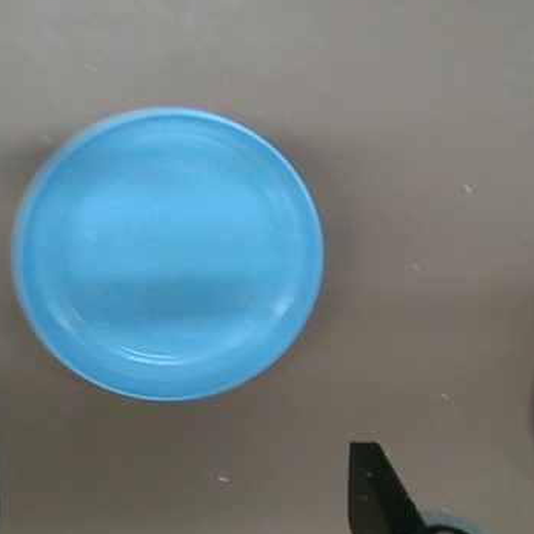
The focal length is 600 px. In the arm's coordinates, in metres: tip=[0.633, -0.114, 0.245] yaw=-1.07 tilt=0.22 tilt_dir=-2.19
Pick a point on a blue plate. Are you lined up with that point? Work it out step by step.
Blue plate: pixel (168, 248)
Where the gripper would land: (160, 220)
Gap right in the image ≈ 0.004 m
Gap up in the image ≈ -0.019 m
Image right, in the arm's axes = (cos(yaw), sin(yaw)) = (cos(-1.07), sin(-1.07)) = (0.480, -0.877)
Image up, in the arm's axes = (-sin(yaw), cos(yaw)) = (0.877, 0.480)
Move = gap right × image right + gap up × image up = 0.004 × (0.480, -0.877) + (-0.019) × (0.877, 0.480) = (-0.015, -0.013) m
Target = tip + move = (0.633, -0.114) + (-0.015, -0.013) = (0.618, -0.127) m
Length of the move = √((-0.015)² + (-0.013)²) = 0.01985 m
Lined up (within 0.02 m)? 0.01985 < 0.02, so yes
